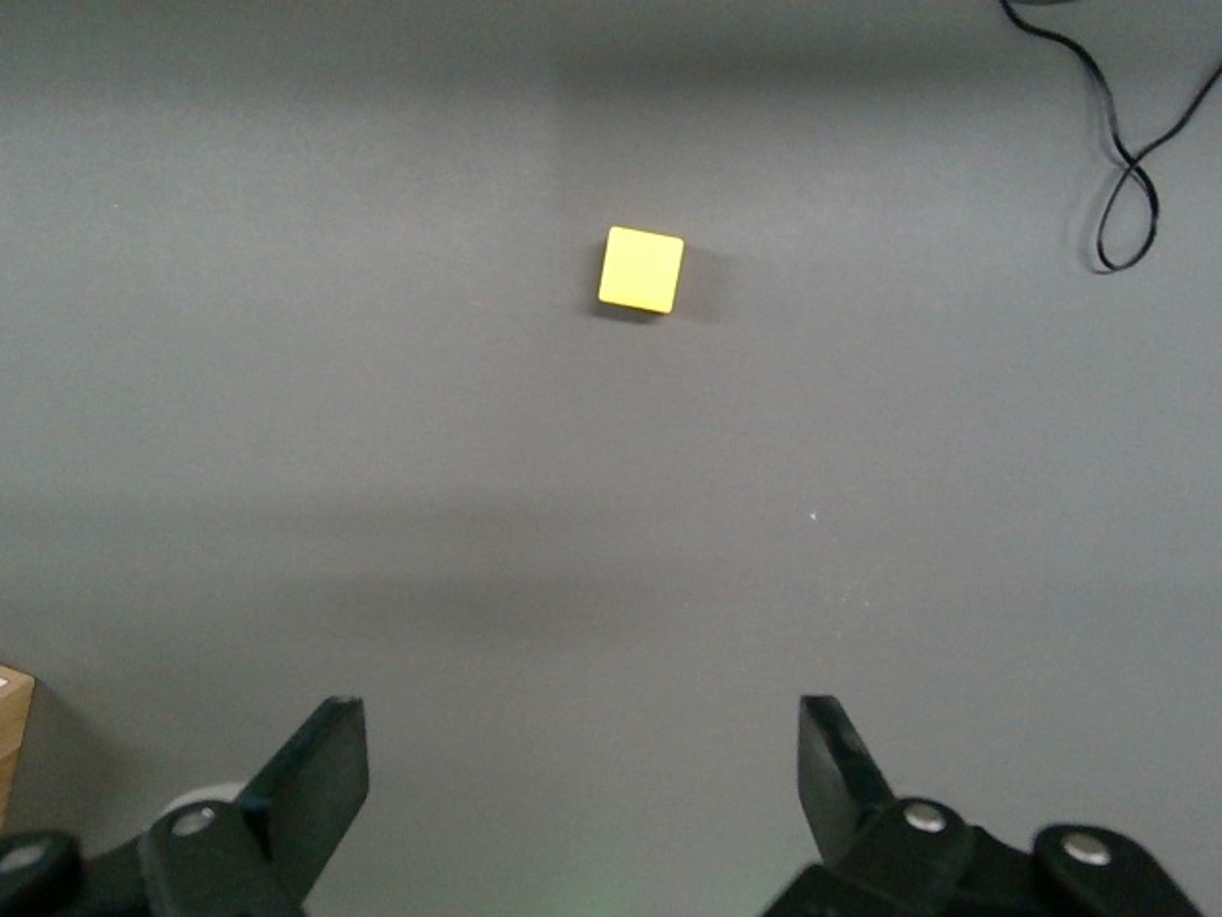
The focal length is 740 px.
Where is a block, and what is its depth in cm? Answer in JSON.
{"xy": [642, 262], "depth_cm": 50.1}
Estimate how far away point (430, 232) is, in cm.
55.4
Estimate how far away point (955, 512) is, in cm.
57.2
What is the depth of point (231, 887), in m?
0.085
